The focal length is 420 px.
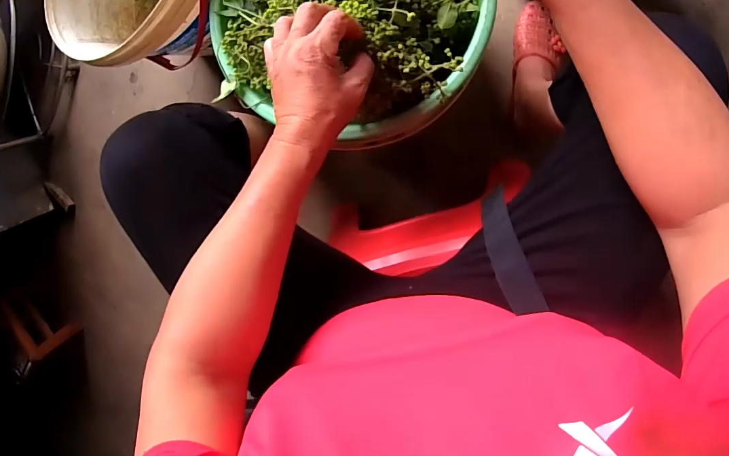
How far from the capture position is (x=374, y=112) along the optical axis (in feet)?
1.413

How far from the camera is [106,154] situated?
1.126 feet

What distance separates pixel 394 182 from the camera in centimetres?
82.0

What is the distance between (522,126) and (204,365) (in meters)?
0.581

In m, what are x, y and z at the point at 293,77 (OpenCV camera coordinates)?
(-0.060, -0.125, 0.328)

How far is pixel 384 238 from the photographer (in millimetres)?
576

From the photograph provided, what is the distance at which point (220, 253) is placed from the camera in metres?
0.306

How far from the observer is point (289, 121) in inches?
13.21

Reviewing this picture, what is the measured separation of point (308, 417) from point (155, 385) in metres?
0.137

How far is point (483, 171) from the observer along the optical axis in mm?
772

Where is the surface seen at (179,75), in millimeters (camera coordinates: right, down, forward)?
(-411, -336, 810)

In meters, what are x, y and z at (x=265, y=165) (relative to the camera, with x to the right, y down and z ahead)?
(-0.084, -0.052, 0.343)

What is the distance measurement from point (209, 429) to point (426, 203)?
24.82 inches

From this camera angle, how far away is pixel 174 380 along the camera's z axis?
274 millimetres

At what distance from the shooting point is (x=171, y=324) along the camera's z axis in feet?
0.954
